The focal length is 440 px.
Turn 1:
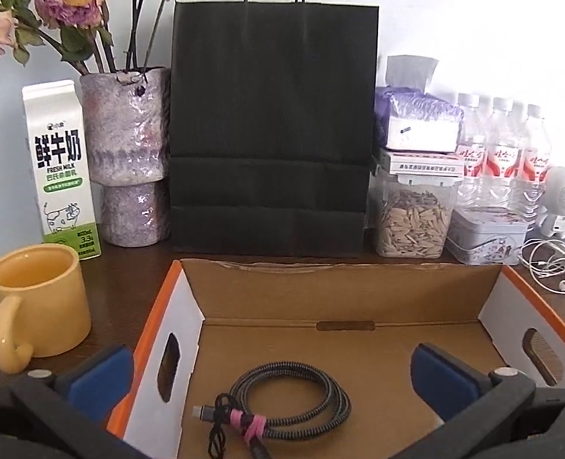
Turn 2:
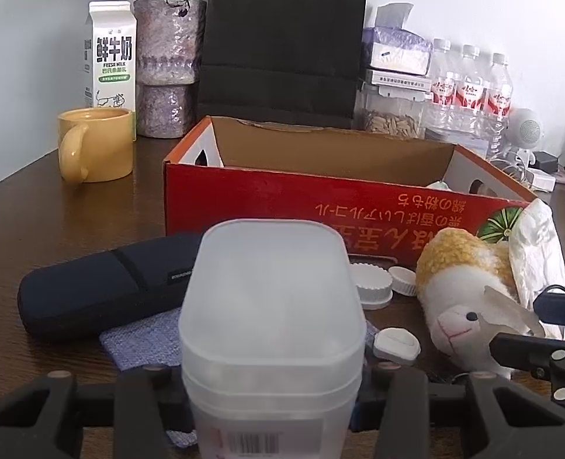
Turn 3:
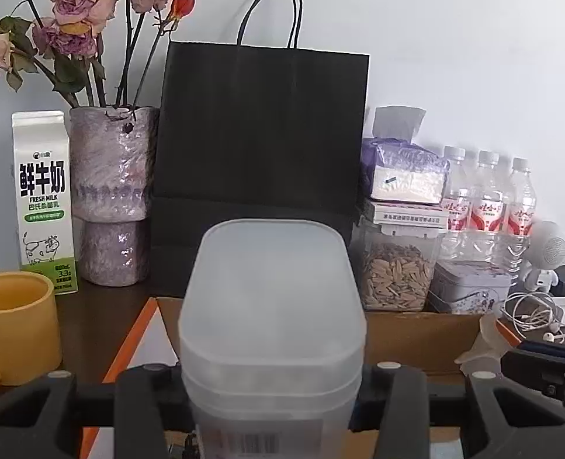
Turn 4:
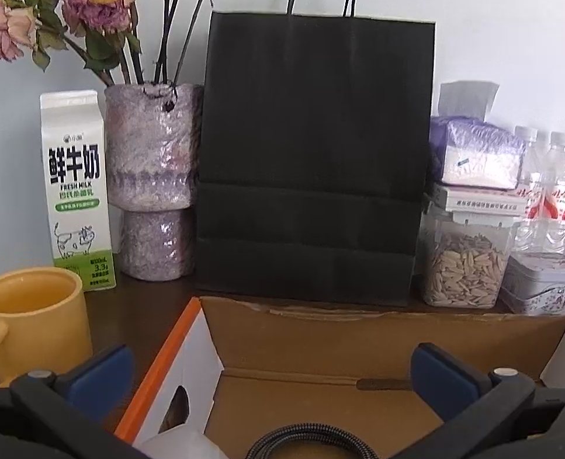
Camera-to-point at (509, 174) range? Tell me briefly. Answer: The camera depth at the point at (509, 174) is 43.7 cm.
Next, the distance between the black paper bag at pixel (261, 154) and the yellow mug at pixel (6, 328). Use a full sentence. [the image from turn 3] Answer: Going straight from the black paper bag at pixel (261, 154) to the yellow mug at pixel (6, 328) covers 34.7 cm.
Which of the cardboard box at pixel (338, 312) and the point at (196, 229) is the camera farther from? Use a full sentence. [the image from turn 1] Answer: Depth comparison of the cardboard box at pixel (338, 312) and the point at (196, 229): the farther is the point at (196, 229).
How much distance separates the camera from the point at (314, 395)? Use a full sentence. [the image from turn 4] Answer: Seen from the camera, the point at (314, 395) lies at a depth of 32.8 cm.
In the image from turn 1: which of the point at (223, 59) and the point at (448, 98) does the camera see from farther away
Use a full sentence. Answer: Of the point at (223, 59) and the point at (448, 98), the one farther from the camera is the point at (448, 98).
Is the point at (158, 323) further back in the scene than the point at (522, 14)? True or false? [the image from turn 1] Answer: False
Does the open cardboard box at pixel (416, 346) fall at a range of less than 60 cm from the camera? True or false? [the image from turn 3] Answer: True
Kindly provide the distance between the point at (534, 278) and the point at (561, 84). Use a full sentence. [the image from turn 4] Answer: The straight-line distance between the point at (534, 278) and the point at (561, 84) is 29.4 cm.
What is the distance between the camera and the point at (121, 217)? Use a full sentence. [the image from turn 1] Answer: Relative to the camera, the point at (121, 217) sits at a depth of 56.7 cm.
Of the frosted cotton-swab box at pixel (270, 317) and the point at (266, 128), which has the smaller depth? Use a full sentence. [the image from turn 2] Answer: Weighing the frosted cotton-swab box at pixel (270, 317) against the point at (266, 128) for camera distance, the nearer is the frosted cotton-swab box at pixel (270, 317).
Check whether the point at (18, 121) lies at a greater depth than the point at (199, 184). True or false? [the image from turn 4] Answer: True
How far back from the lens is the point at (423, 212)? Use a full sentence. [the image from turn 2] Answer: The point at (423, 212) has a depth from the camera of 33.3 cm.
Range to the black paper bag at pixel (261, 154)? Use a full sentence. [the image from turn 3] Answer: Relative to the camera, the black paper bag at pixel (261, 154) sits at a depth of 52.6 cm.
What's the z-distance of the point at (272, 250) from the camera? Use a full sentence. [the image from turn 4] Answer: The estimated depth of the point at (272, 250) from the camera is 50.0 cm.
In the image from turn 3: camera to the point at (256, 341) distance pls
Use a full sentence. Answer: The camera sees the point at (256, 341) at a depth of 9.0 cm.
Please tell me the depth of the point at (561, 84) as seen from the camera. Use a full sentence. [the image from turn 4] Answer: The estimated depth of the point at (561, 84) from the camera is 51.5 cm.
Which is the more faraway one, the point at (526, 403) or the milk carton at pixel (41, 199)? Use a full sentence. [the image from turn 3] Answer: Between the point at (526, 403) and the milk carton at pixel (41, 199), the more distant from the lens is the milk carton at pixel (41, 199).
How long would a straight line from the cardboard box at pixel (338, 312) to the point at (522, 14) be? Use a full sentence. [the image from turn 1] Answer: Going straight from the cardboard box at pixel (338, 312) to the point at (522, 14) covers 55.2 cm.
